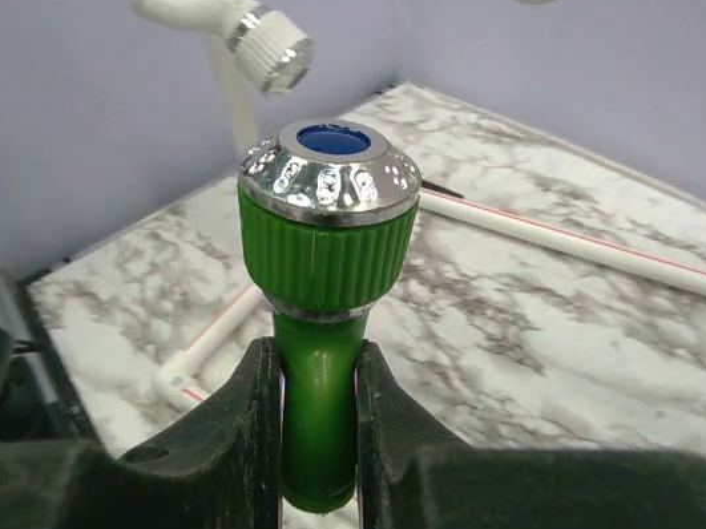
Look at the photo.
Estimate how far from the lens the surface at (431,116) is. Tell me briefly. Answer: The distance between the lens and the surface at (431,116) is 34.2in.
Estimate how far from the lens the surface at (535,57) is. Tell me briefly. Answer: The distance between the lens and the surface at (535,57) is 29.5in.
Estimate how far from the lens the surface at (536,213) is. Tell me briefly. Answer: The distance between the lens and the surface at (536,213) is 26.4in.
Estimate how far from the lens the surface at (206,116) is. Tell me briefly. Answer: The distance between the lens and the surface at (206,116) is 31.8in.
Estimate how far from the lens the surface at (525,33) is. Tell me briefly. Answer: The distance between the lens and the surface at (525,33) is 29.1in.
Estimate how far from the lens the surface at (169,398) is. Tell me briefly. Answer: The distance between the lens and the surface at (169,398) is 20.3in.
